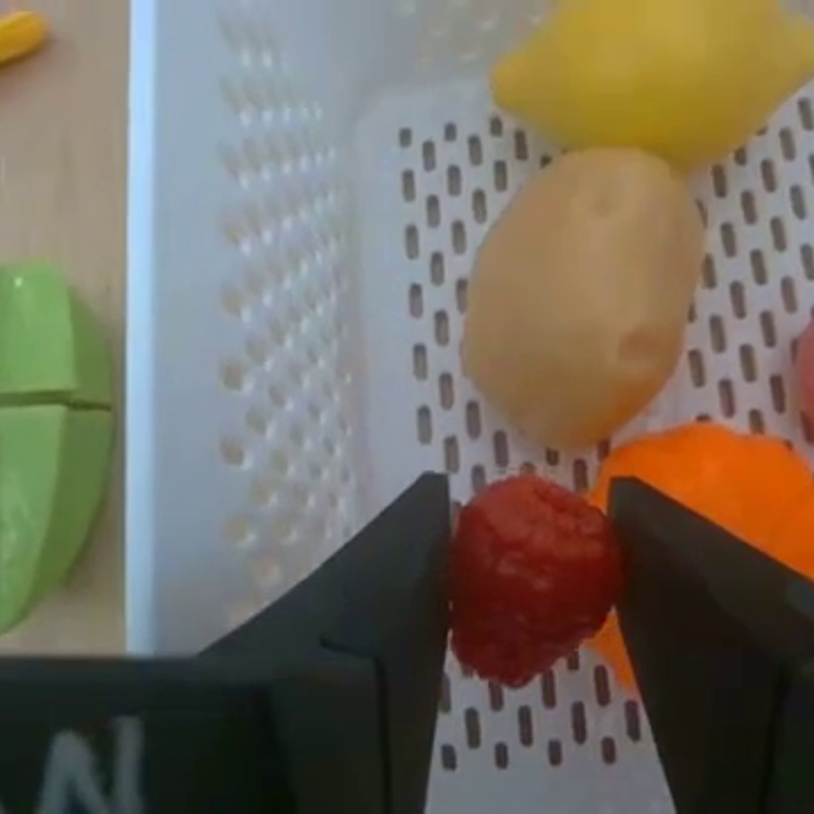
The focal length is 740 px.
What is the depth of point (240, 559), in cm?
10.4
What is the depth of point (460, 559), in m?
0.095
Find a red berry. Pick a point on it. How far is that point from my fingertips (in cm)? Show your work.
Where the fingertips would meet: at (520, 529), depth ~ 10.9 cm
Red berry: at (534, 550), depth ~ 9.3 cm
Forward = object depth - fingertip depth = 9.3 - 10.9 = -1.6 cm
Right of the fingertips ~ 0.0 cm
Down from the fingertips ~ 0.0 cm
Total distance = sqrt(forward**2 + right**2 + down**2) = sqrt((-1.6)**2 + 0.0**2 + 0.0**2) = 1.6 cm
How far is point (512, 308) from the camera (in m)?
0.141
